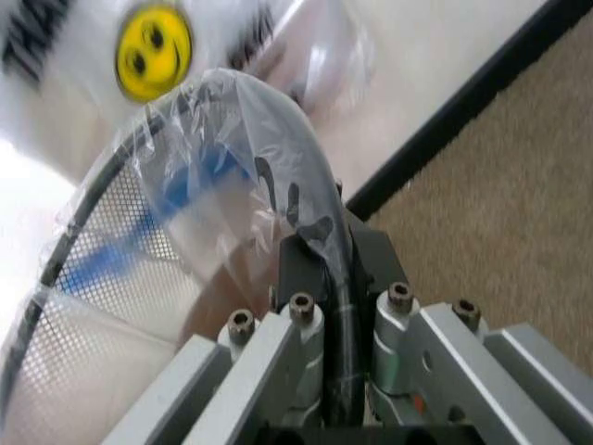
(1) Is the surface at [573, 218] or the surface at [28, 242] the nearer one? Answer in JSON.
Solution: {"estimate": "surface at [573, 218]"}
(2) Is the surface at [422, 227] or the surface at [77, 247] the nearer one? Answer in JSON.
Solution: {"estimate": "surface at [77, 247]"}
(3) Is the surface at [557, 172] or the surface at [263, 167] the nearer one? Answer in JSON.
Solution: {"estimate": "surface at [263, 167]"}
